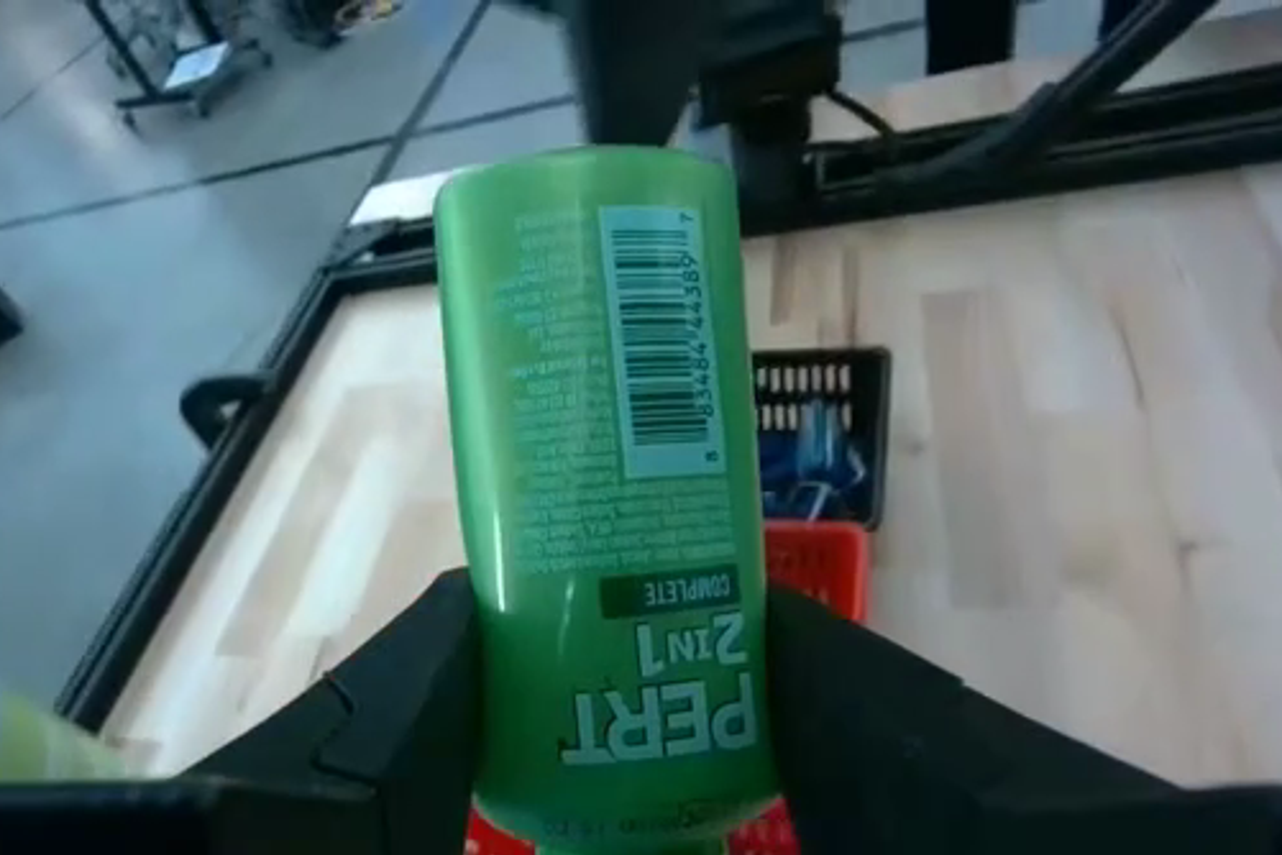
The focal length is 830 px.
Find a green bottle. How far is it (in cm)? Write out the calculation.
Pixel: (589, 234)
Opposite edges: (466, 547), (760, 526)
Span in the image = sqrt((760 - 466)**2 + (547 - 526)**2) = 295 px
Real span ~ 3.4 cm
Distance = focal length * real span / span in the image = 830 * 3.4 / 295 = 9.6 cm
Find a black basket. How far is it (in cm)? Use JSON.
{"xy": [838, 375], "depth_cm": 41.5}
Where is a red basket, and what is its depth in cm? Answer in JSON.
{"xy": [817, 549], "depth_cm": 35.0}
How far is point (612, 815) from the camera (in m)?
0.09
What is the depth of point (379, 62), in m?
3.46
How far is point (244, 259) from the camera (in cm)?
270.0
